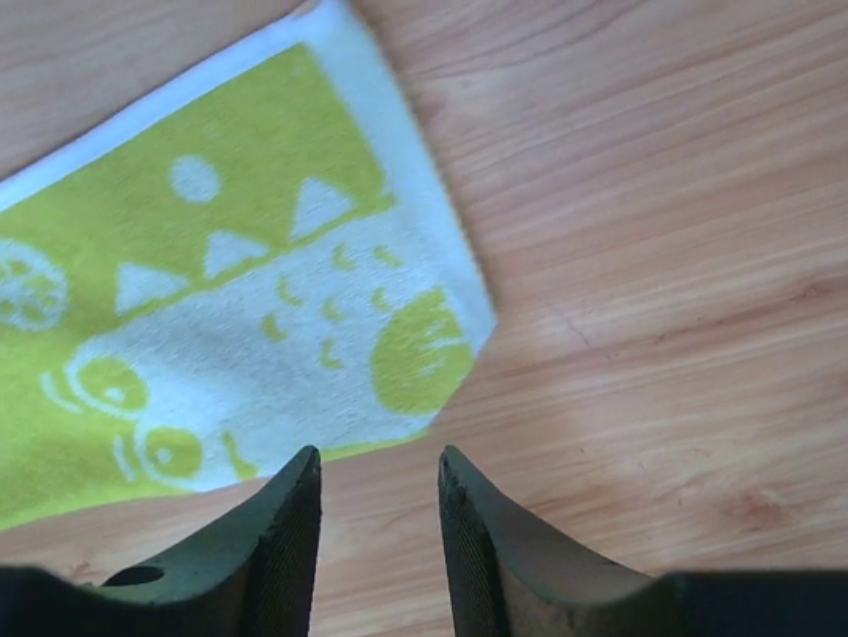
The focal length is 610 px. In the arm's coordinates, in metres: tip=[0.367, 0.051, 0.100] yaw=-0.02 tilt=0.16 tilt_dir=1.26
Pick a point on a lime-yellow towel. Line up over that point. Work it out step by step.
Lime-yellow towel: pixel (231, 280)
Spot straight below the gripper: (371, 287)
Offset right in the picture ~ -0.047 m
Offset up in the picture ~ 0.003 m
Picture right, in the arm's axes = (cos(yaw), sin(yaw)) = (cos(-0.02), sin(-0.02)) = (1.000, -0.020)
Picture up, in the arm's axes = (-sin(yaw), cos(yaw)) = (0.020, 1.000)
Move = offset right * picture right + offset up * picture up = -0.047 * (1.000, -0.020) + 0.003 * (0.020, 1.000) = (-0.047, 0.004) m
Goal = tip + move = (0.367, 0.051) + (-0.047, 0.004) = (0.320, 0.055) m
Distance to move = sqrt((-0.047)**2 + 0.004**2) = 0.047 m
Lined up to begin with (within 0.02 m)? 0.047 >= 0.02, so no
